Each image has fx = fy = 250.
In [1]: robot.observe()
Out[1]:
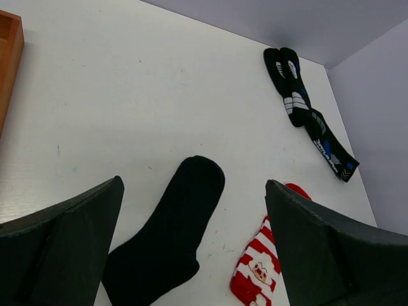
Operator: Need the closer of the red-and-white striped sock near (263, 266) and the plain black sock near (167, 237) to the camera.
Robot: The plain black sock
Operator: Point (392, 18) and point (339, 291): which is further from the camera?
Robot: Point (392, 18)
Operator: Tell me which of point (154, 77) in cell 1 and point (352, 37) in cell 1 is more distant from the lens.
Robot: Point (352, 37) in cell 1
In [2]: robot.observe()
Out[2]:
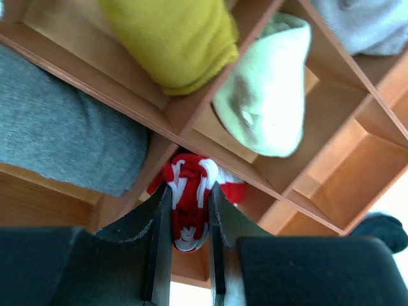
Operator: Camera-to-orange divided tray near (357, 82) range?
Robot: 14.2 centimetres
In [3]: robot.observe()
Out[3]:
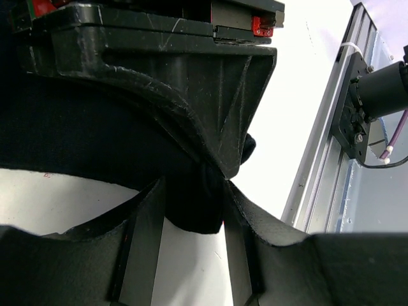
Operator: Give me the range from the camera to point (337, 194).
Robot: 27.9 centimetres
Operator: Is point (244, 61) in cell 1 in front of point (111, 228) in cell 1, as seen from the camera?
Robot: No
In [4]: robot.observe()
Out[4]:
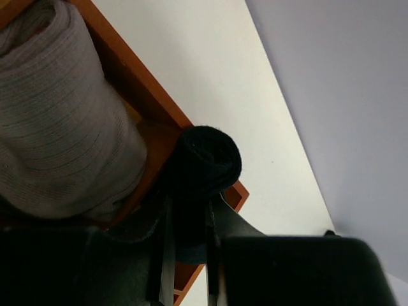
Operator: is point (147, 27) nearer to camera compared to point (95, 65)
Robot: No
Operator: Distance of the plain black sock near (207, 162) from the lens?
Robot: 11.4 centimetres
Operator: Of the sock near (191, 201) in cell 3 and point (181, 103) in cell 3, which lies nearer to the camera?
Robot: Point (181, 103) in cell 3
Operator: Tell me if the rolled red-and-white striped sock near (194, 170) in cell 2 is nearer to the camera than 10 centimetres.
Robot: No
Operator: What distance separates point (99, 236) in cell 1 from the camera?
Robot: 11.8 centimetres
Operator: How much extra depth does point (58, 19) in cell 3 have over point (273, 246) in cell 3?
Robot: 2.1 centimetres
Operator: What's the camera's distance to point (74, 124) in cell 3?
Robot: 13.3 centimetres
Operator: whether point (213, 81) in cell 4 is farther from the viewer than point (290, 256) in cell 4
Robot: Yes
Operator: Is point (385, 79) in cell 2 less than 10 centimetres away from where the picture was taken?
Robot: No
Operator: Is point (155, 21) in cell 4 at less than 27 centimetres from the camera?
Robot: Yes
